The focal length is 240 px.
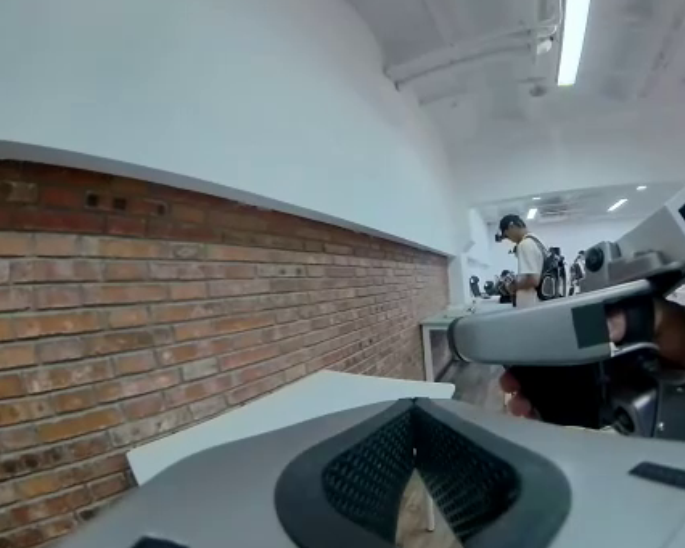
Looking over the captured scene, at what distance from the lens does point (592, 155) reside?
175.0cm

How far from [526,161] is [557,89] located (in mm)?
960

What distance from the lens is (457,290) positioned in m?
2.886

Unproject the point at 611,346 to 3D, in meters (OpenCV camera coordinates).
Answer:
(0.110, 0.031, 0.059)

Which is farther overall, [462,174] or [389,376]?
[462,174]

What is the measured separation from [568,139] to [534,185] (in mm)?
777

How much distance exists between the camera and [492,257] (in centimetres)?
449.8

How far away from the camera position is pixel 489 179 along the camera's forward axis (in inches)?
103.88

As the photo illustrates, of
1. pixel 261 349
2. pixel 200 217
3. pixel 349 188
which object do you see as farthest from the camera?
pixel 349 188

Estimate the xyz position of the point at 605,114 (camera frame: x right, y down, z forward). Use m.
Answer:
(3.018, -2.058, 1.527)

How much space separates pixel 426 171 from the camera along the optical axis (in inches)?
86.47

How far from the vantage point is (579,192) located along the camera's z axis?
2.001 m

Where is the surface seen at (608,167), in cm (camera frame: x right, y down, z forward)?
(302.9, -134.2, 164.3)

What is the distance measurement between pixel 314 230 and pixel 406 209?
83.3 cm

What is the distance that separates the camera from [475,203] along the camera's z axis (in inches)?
109.89

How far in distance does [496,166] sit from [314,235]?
2.776 metres

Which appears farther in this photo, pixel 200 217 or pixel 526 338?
pixel 200 217

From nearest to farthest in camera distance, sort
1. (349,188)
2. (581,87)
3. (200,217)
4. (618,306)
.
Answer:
(618,306) → (200,217) → (349,188) → (581,87)

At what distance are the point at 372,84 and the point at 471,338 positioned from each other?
192.4 centimetres

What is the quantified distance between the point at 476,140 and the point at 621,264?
3.511 meters

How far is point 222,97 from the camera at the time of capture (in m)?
0.660

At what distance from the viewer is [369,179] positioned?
1317 millimetres

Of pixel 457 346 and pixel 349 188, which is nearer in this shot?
pixel 457 346
